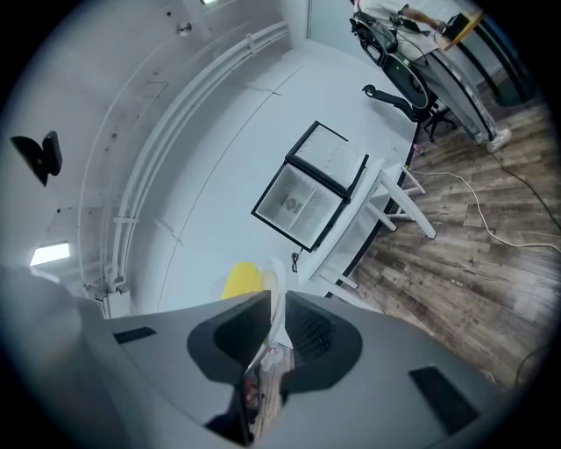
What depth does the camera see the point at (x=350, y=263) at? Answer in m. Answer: 1.37m
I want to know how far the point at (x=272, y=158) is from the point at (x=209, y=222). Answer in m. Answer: 1.05m
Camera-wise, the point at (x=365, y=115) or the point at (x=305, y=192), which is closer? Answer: the point at (x=305, y=192)
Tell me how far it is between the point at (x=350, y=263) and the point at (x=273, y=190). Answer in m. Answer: 1.21m
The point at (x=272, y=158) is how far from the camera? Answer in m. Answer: 1.38m
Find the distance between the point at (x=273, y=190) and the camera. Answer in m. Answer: 0.85m
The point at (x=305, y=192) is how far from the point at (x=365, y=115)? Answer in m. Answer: 1.55m
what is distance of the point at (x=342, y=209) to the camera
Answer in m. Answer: 0.75m
